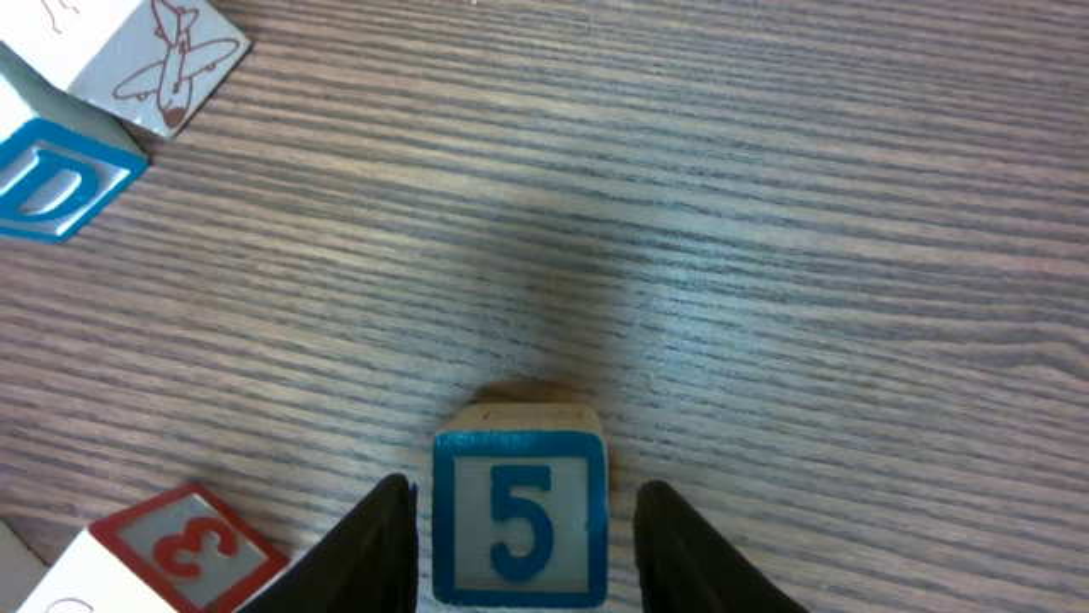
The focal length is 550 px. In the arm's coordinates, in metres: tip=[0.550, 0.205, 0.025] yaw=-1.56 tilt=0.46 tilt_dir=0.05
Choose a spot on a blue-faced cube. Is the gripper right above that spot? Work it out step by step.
Blue-faced cube: at (519, 513)
Where the gripper would land: (538, 506)
Error right in the image ≈ -0.003 m
Error up in the image ≈ 0.001 m
Image right, in the arm's axes = (cos(yaw), sin(yaw)) = (cos(-1.56), sin(-1.56)) = (0.011, -1.000)
Image up, in the arm's axes = (-sin(yaw), cos(yaw)) = (1.000, 0.011)
Move = error right × image right + error up × image up = -0.003 × (0.011, -1.000) + 0.001 × (1.000, 0.011) = (0.001, 0.003) m
Target = tip + move = (0.550, 0.205) + (0.001, 0.003) = (0.551, 0.208) m
Length of the move = √(0.001² + 0.003²) = 0.003 m
Lined up (within 0.02 m)? 0.003 < 0.02, so yes
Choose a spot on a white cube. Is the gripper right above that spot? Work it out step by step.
White cube: at (138, 53)
Where the gripper would land: (538, 506)
Error right in the image ≈ -0.080 m
Error up in the image ≈ 0.085 m
Image right, in the arm's axes = (cos(yaw), sin(yaw)) = (cos(-1.56), sin(-1.56)) = (0.011, -1.000)
Image up, in the arm's axes = (-sin(yaw), cos(yaw)) = (1.000, 0.011)
Move = error right × image right + error up × image up = -0.080 × (0.011, -1.000) + 0.085 × (1.000, 0.011) = (0.084, 0.081) m
Target = tip + move = (0.550, 0.205) + (0.084, 0.081) = (0.634, 0.286) m
Length of the move = √(0.084² + 0.081²) = 0.117 m
Lined up (within 0.02 m)? 0.117 ≥ 0.02, so no
